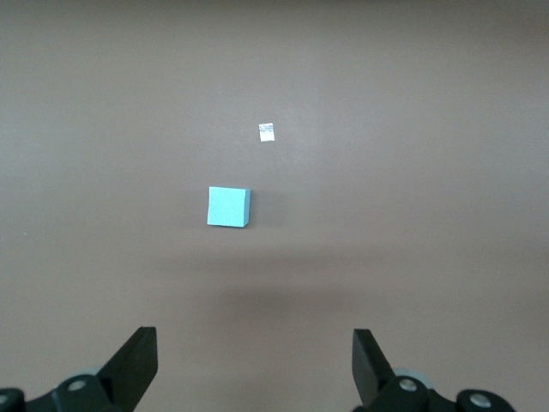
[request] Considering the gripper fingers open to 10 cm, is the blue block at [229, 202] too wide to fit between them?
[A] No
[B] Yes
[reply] A
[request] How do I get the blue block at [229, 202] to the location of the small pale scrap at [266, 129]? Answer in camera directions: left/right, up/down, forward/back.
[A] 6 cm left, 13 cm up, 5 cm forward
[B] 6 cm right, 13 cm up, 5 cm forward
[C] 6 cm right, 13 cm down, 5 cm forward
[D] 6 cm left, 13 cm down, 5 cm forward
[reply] B
